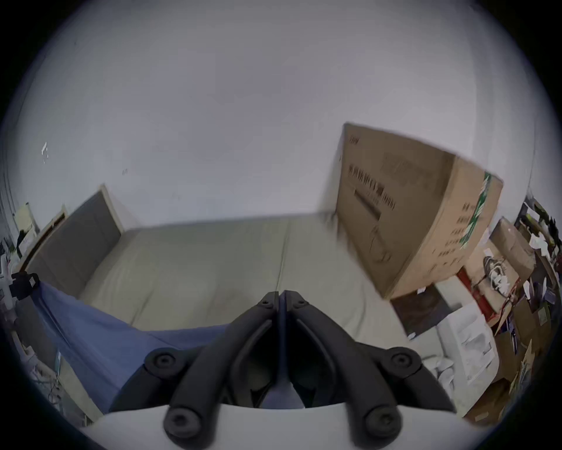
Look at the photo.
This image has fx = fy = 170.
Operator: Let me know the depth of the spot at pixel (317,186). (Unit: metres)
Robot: Estimated at 0.867 m.
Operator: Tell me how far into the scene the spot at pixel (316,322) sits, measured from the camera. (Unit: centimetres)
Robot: Looks like 7.1 cm.
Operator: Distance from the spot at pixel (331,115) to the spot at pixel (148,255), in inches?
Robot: Around 44.6 in, point to point.
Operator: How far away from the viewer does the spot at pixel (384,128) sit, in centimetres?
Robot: I'd say 68.0 cm.
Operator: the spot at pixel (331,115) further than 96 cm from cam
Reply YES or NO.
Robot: NO.
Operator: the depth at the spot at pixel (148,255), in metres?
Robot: About 0.668 m from the camera.
